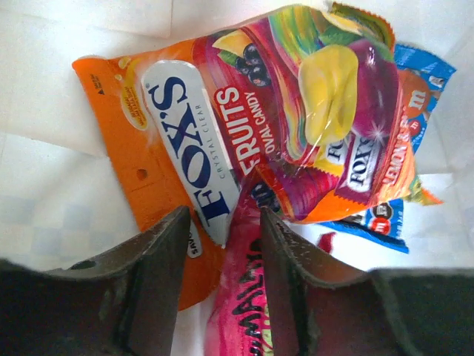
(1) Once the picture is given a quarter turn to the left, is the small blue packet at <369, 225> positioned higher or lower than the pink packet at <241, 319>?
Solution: higher
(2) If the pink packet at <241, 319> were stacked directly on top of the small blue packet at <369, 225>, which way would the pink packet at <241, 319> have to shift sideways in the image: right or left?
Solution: right
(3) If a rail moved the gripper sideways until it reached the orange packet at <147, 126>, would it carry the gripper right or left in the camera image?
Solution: left
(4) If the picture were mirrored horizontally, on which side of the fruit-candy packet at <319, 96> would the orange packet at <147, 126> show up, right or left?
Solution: right
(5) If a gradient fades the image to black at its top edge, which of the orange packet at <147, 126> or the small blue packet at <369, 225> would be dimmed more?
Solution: the orange packet
